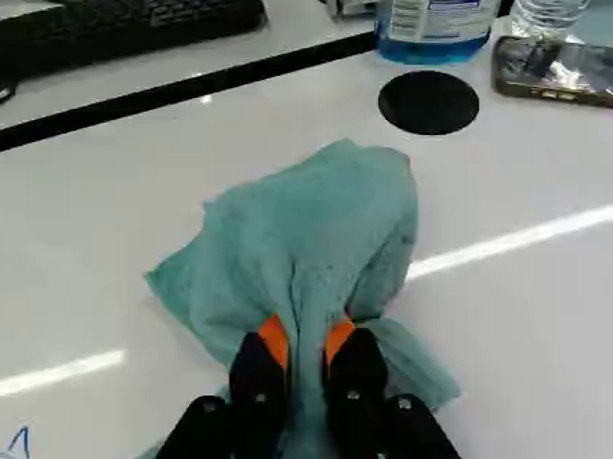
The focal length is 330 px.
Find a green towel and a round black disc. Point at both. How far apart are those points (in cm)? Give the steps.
Green towel: at (305, 244), depth ~ 16.1 cm
Round black disc: at (421, 101), depth ~ 30.5 cm
Difference across the image ~ 17.8 cm
Depth difference = 30.5 - 16.1 = 14.4 cm
Total distance = sqrt(difference across the image**2 + depth difference**2) = sqrt(17.8**2 + 14.4**2) = 22.9 cm
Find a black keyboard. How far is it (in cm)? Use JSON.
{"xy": [2, 53], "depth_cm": 34.4}
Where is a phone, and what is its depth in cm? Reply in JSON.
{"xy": [581, 73], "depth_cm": 29.2}
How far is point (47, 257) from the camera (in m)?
0.257
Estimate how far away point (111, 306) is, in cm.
23.2
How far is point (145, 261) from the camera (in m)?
0.248
